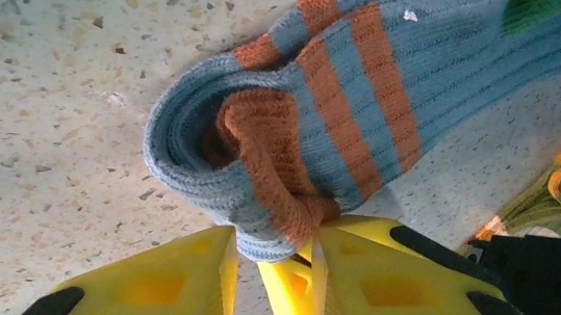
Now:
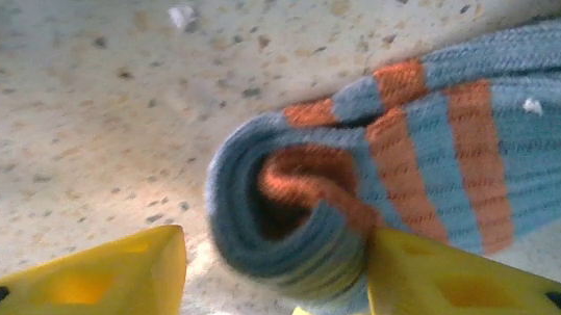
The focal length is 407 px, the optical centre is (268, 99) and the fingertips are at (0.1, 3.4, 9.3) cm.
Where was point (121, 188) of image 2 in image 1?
[116, 167]
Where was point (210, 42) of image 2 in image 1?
[188, 11]
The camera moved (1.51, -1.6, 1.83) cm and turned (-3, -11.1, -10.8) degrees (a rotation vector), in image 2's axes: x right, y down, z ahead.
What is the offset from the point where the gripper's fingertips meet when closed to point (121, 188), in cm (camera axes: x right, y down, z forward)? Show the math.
Match in image 1: (116, 167)
Lens distortion: small
Corrected for the turn = (116, 167) rotated by (3, 11.1, 10.8) degrees = (194, 122)
Shift in x = 194 - 121 = 73 px
Pixels from centre = 194 - 268 = -74 px
Depth = (focal length * move right - pixels from centre * move ahead) / shift = (407 * 1.51 - (-74) * 1.83) / 73 = (614.57 - (-135.42)) / 73 = 749.99 / 73 = 10.3 cm
Right of the camera = (x - centre x) * depth / focal length = (121 - 268) * 10.3 / 407 = -3.7 cm
Down from the camera = (y - centre y) * depth / focal length = (188 - 99) * 10.3 / 407 = 2.3 cm
From the fingertips = (right, down, depth) - fingertips = (-3.7, 2.3, 10.3) - (0.1, 3.4, 9.3) = (-3.8, -1.1, 1.0) cm
Would closing now pinch that exact spot? maybe
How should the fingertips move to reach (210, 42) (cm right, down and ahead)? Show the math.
Match in image 1: (188, 11)
Lens distortion: small
Corrected for the turn = (188, 11) rotated by (3, 11.1, 10.8) degrees = (287, -16)
Shift in x = 287 - 210 = 77 px
Pixels from centre = 287 - 268 = 19 px
Depth = (focal length * move right - pixels from centre * move ahead) / shift = (407 * 1.51 - 19 * 1.83) / 77 = (614.57 - 34.77) / 77 = 579.8 / 77 = 7.5 cm
Right of the camera = (x - centre x) * depth / focal length = (210 - 268) * 7.5 / 407 = -1.1 cm
Down from the camera = (y - centre y) * depth / focal length = (42 - 99) * 7.5 / 407 = -1.1 cm
From the fingertips = (right, down, depth) - fingertips = (-1.1, -1.1, 7.5) - (0.1, 3.4, 9.3) = (-1.2, -4.5, -1.8) cm
Would closing now pinch that exact spot? no
